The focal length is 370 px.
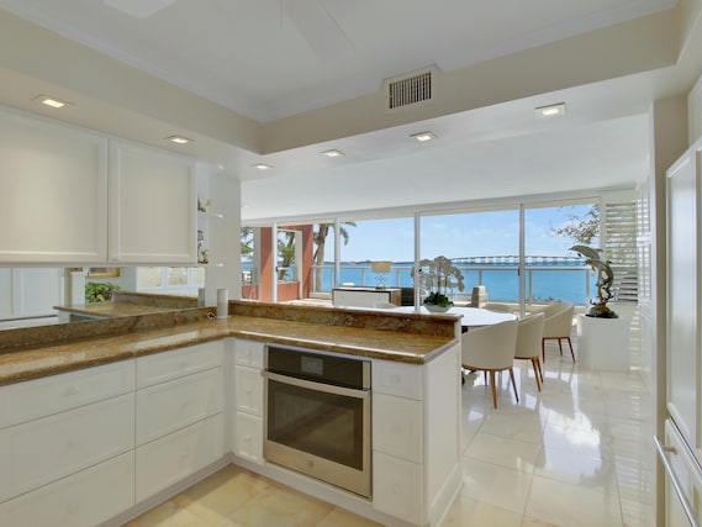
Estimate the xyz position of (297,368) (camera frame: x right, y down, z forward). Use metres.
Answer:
(-0.30, 0.58, 2.07)

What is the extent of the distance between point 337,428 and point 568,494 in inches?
55.2

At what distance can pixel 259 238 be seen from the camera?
374 inches

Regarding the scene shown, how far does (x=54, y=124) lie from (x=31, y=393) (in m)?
1.39

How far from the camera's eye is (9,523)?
4.91 feet

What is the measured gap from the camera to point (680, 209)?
1302 millimetres

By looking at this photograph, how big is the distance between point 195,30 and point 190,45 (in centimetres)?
14

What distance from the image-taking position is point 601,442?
272 centimetres

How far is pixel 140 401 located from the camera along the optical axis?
1928 millimetres

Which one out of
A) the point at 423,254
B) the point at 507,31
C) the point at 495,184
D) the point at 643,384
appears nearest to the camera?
the point at 507,31

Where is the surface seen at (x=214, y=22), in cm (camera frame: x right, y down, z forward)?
(-64, -113, 175)

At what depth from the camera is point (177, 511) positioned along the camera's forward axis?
6.50ft

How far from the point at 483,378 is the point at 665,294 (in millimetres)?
2816

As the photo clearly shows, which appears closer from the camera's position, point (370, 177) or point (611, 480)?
point (611, 480)

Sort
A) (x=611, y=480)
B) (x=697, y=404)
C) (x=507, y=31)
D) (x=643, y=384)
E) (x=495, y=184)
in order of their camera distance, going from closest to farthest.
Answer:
(x=697, y=404) → (x=507, y=31) → (x=611, y=480) → (x=643, y=384) → (x=495, y=184)

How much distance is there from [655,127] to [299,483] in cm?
270

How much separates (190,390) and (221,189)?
5.65 ft

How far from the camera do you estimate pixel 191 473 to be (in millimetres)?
2159

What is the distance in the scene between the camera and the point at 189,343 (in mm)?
2151

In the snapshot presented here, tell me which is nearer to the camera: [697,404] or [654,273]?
[697,404]

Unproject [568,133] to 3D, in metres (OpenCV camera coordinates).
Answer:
(1.83, -1.09, 3.10)

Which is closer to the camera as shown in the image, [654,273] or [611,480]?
[654,273]

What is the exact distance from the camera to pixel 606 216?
16.9 ft
